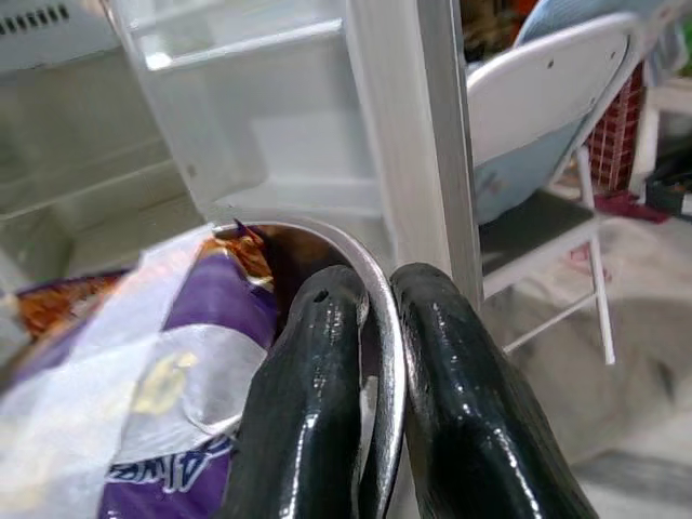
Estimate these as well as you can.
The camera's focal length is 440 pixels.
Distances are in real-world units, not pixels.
point-to-point distance the point at column 420, row 169–the point at column 395, row 369: 37 centimetres.
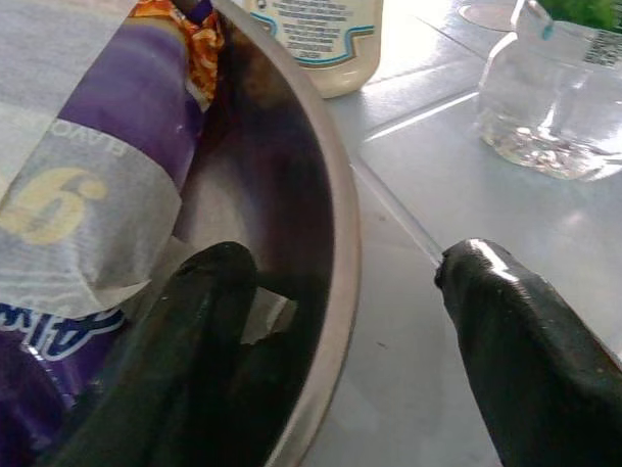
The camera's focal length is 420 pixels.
point-to-point distance the point at column 299, row 409–the point at column 494, row 278: 4 centimetres.
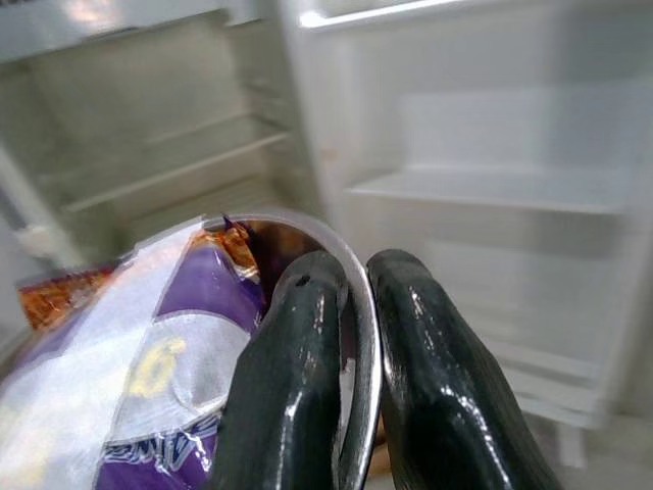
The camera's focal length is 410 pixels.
point-to-point distance the point at column 106, row 353–the point at column 247, row 240: 6 centimetres.
